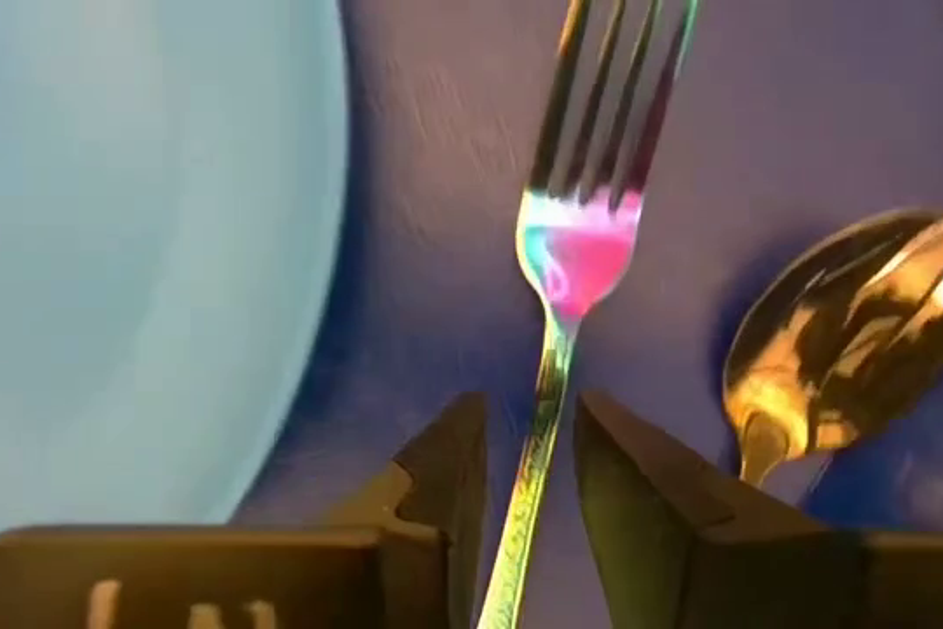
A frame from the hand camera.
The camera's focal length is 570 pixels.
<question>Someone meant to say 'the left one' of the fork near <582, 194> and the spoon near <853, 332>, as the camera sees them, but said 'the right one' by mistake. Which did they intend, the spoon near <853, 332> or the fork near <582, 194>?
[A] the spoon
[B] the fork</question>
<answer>B</answer>
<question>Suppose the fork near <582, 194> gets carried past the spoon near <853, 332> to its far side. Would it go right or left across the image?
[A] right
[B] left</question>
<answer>A</answer>
